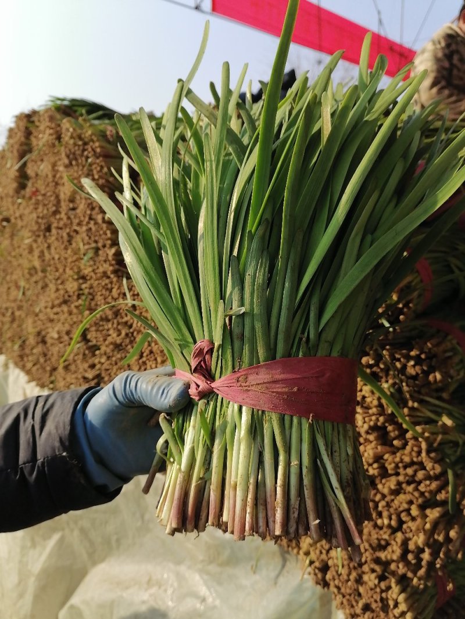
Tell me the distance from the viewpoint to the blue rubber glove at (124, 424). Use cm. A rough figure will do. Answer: 56 cm
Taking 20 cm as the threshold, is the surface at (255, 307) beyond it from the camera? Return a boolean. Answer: true
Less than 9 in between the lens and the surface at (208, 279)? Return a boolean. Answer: false
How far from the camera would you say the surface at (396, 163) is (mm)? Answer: 435 mm
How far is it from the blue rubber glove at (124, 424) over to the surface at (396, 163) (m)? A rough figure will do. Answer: 0.30 m
